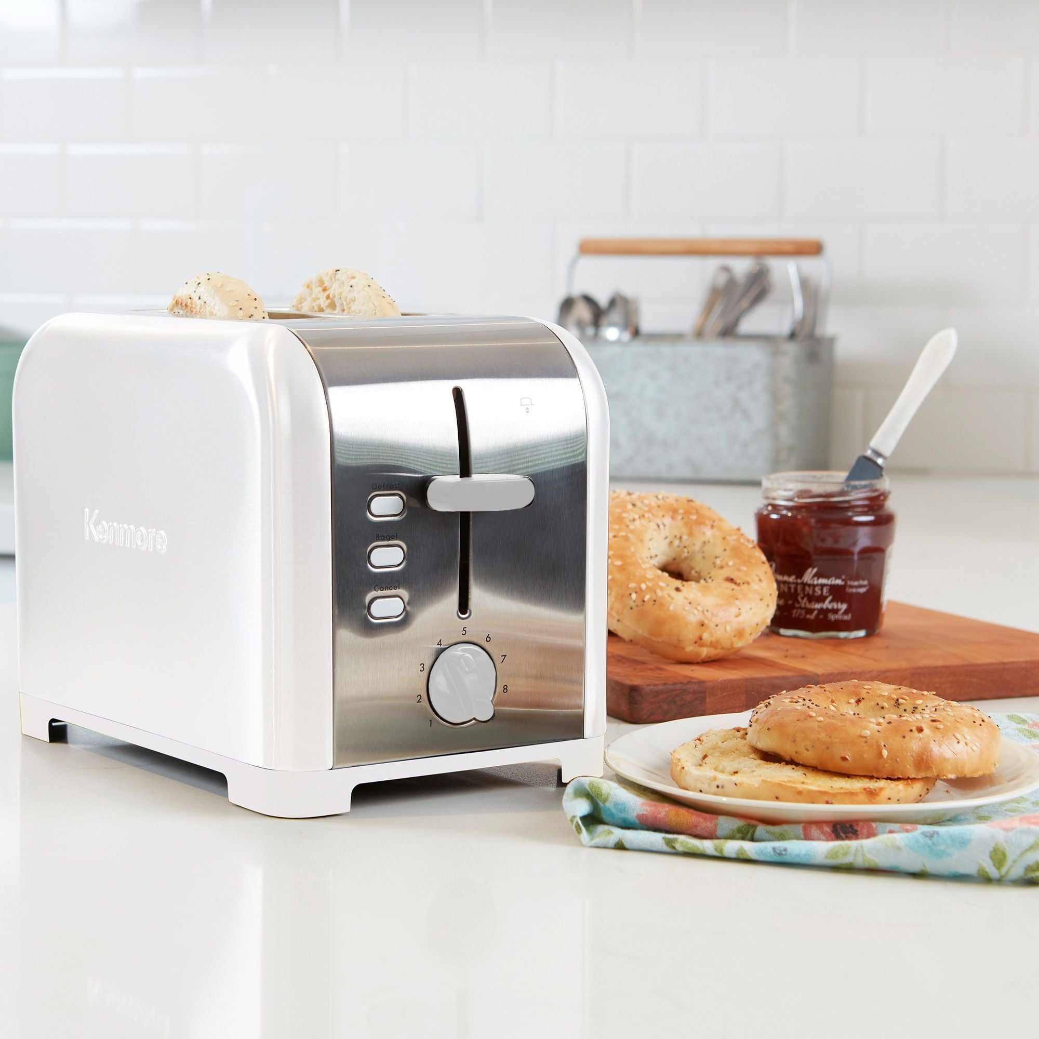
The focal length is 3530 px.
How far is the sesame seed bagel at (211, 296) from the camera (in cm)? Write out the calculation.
Edges: (168, 308), (267, 313)
Physical span: about 4.4 cm
Span in pixels = sqrt((267 - 168)^2 + (313 - 308)^2) = 99 px
Distance = focal length * physical span / span in pixels = 3530 * 4.4 / 99 = 156.9 cm
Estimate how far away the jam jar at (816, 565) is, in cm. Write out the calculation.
Edges: (824, 471), (824, 637)
Physical span: about 8.3 cm
Span in pixels = 637 - 471 = 166 px
Distance = focal length * physical span / span in pixels = 3530 * 8.3 / 166 = 176.5 cm
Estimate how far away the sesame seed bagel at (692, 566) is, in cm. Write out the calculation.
Edges: (690, 497), (690, 662)
Physical span: about 8.0 cm
Span in pixels = 662 - 497 = 165 px
Distance = focal length * physical span / span in pixels = 3530 * 8.0 / 165 = 171.2 cm
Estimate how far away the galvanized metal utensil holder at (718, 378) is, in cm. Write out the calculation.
Edges: (559, 321), (824, 321)
Physical span: about 18.2 cm
Span in pixels = 824 - 559 = 265 px
Distance = focal length * physical span / span in pixels = 3530 * 18.2 / 265 = 242.4 cm
